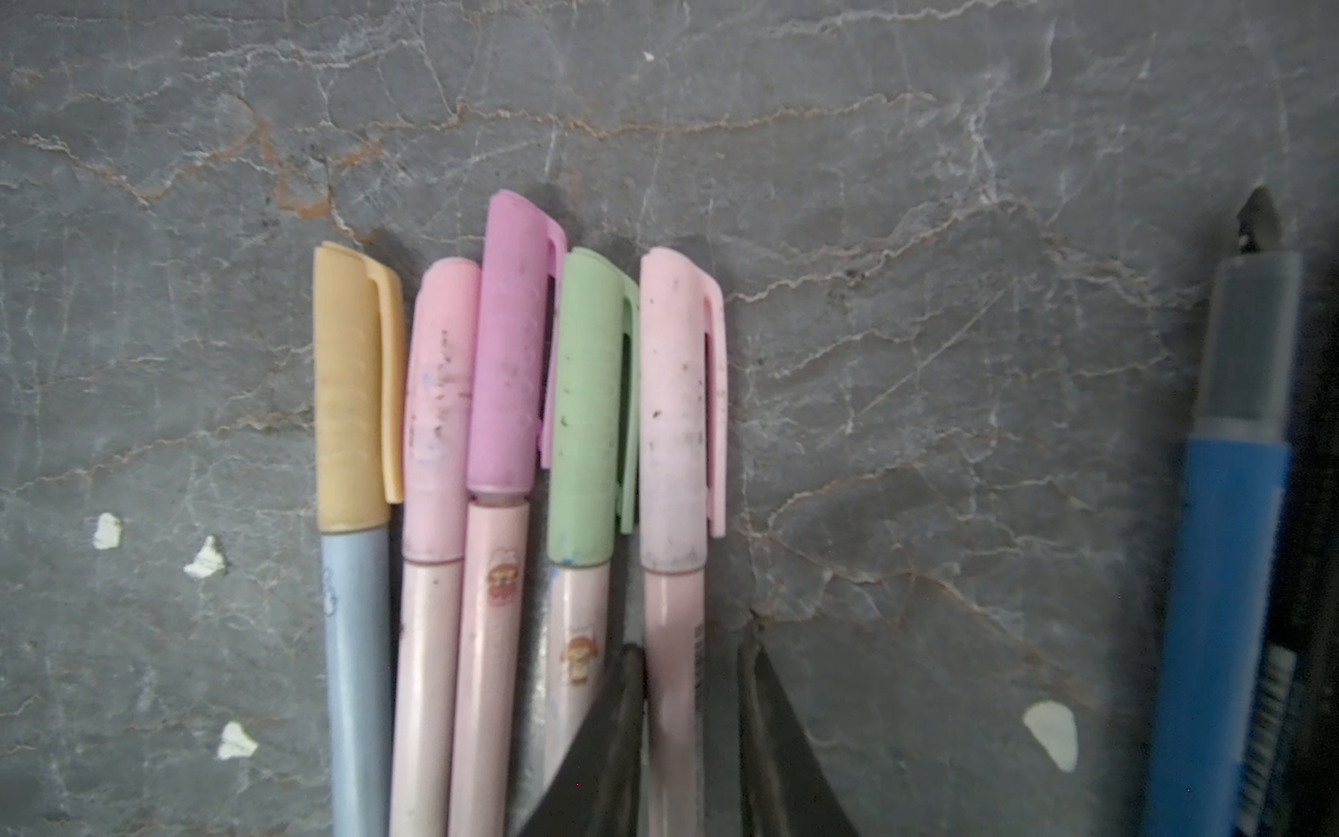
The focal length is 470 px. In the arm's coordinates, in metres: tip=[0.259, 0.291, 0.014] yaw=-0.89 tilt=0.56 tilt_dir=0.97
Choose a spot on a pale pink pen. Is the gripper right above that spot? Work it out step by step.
Pale pink pen: at (681, 483)
Where the gripper would land: (681, 672)
Offset right in the picture ≈ 0.002 m
Offset up in the picture ≈ 0.036 m
Picture right, in the arm's axes = (cos(yaw), sin(yaw)) = (cos(-0.89), sin(-0.89)) = (0.629, -0.777)
Picture up, in the arm's axes = (-sin(yaw), cos(yaw)) = (0.777, 0.629)
Move = offset right · picture right + offset up · picture up = 0.002 · (0.629, -0.777) + 0.036 · (0.777, 0.629) = (0.029, 0.021) m
Goal = tip + move = (0.259, 0.291) + (0.029, 0.021) = (0.288, 0.312) m
Distance to move = √(0.029² + 0.021²) = 0.036 m
Lined up (within 0.02 m)? 0.036 ≥ 0.02, so no
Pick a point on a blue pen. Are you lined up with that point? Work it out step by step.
Blue pen: at (1234, 451)
Where the gripper would land: (681, 672)
Offset right in the picture ≈ 0.096 m
Offset up in the picture ≈ 0.041 m
Picture right, in the arm's axes = (cos(yaw), sin(yaw)) = (cos(-0.89), sin(-0.89)) = (0.629, -0.777)
Picture up, in the arm's axes = (-sin(yaw), cos(yaw)) = (0.777, 0.629)
Move = offset right · picture right + offset up · picture up = 0.096 · (0.629, -0.777) + 0.041 · (0.777, 0.629) = (0.092, -0.049) m
Goal = tip + move = (0.259, 0.291) + (0.092, -0.049) = (0.351, 0.242) m
Distance to move = √(0.092² + (-0.049)²) = 0.104 m
Lined up (within 0.02 m)? 0.104 ≥ 0.02, so no
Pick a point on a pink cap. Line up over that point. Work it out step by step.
Pink cap: at (523, 236)
Where the gripper would land: (681, 672)
Offset right in the picture ≈ -0.030 m
Offset up in the picture ≈ 0.082 m
Picture right, in the arm's axes = (cos(yaw), sin(yaw)) = (cos(-0.89), sin(-0.89)) = (0.629, -0.777)
Picture up, in the arm's axes = (-sin(yaw), cos(yaw)) = (0.777, 0.629)
Move = offset right · picture right + offset up · picture up = -0.030 · (0.629, -0.777) + 0.082 · (0.777, 0.629) = (0.045, 0.075) m
Goal = tip + move = (0.259, 0.291) + (0.045, 0.075) = (0.304, 0.366) m
Distance to move = √(0.045² + 0.075²) = 0.087 m
Lined up to begin with (within 0.02 m)? 0.087 ≥ 0.02, so no
